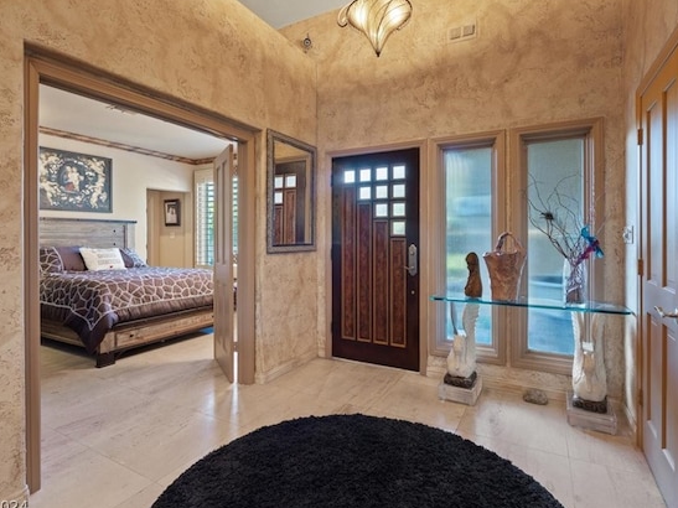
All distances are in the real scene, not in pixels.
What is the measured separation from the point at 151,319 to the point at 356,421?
2.77 m

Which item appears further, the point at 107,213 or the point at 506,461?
the point at 107,213

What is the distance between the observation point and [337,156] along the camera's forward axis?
3709 mm

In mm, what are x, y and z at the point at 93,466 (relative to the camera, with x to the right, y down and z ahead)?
(-1355, 1176, 2027)

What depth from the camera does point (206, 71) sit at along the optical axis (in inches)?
102

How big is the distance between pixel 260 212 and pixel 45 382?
2.42m

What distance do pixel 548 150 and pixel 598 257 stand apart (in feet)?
3.14

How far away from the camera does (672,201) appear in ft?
5.17

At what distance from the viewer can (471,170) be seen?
10.4ft

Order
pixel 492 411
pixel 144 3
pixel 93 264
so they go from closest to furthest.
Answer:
1. pixel 144 3
2. pixel 492 411
3. pixel 93 264

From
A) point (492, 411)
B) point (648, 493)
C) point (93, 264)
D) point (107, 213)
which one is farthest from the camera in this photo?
point (107, 213)

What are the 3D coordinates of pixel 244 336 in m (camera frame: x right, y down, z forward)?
(-0.82, 0.72, 3.18)

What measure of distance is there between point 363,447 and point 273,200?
6.97 feet

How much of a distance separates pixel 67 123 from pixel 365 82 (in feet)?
15.1

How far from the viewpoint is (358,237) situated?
363cm

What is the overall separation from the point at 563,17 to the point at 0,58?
354cm

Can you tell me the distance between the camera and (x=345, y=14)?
234cm

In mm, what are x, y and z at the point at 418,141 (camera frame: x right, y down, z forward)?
(733, -1031, 3285)

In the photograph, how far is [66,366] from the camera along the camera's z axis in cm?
364

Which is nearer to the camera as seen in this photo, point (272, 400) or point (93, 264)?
point (272, 400)

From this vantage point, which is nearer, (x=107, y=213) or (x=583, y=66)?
(x=583, y=66)

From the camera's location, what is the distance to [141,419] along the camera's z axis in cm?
256

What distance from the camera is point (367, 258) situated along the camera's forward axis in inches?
141
